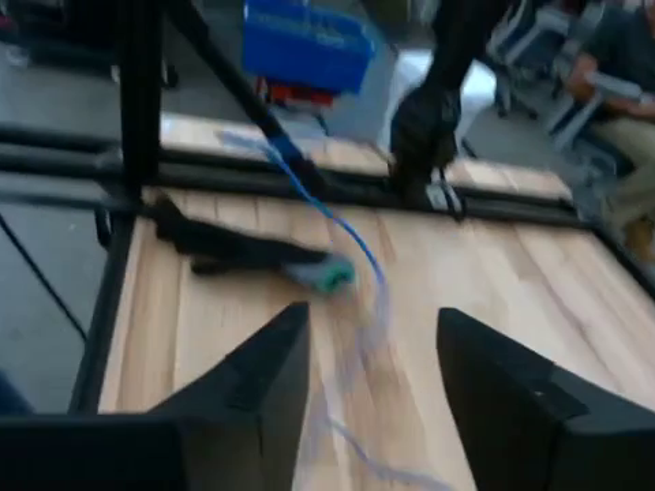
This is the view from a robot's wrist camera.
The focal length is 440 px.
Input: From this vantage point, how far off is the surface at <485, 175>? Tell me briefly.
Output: Somewhere near 79.9 cm.
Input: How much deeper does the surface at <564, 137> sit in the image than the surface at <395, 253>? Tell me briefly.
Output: Around 149.3 cm, I think.
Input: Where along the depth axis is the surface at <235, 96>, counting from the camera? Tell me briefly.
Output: Maybe 48.5 cm.
